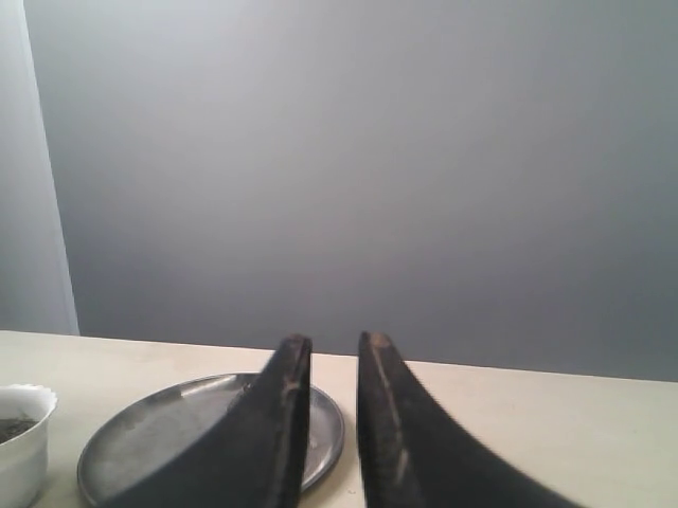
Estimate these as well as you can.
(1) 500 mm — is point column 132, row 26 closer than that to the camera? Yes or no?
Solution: no
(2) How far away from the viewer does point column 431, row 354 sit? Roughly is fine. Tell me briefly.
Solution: Depth: 871 mm.
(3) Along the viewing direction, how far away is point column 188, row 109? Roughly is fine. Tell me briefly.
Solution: It's about 871 mm away.
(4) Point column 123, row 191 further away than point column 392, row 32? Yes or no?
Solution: yes
